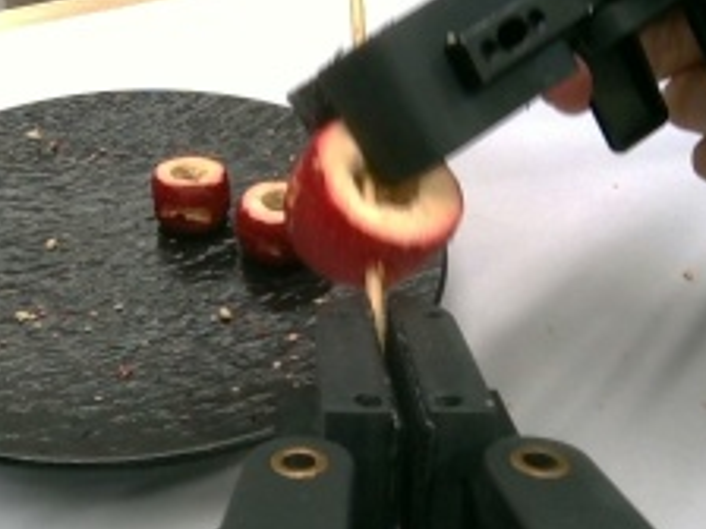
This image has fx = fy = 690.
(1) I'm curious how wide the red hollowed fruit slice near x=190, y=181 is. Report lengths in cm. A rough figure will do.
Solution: 3 centimeters
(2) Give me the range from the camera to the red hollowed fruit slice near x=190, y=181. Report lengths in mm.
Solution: 251 millimeters
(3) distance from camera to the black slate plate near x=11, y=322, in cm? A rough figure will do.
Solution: 21 centimeters
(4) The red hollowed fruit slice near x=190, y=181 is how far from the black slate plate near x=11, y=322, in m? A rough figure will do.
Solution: 0.08 meters
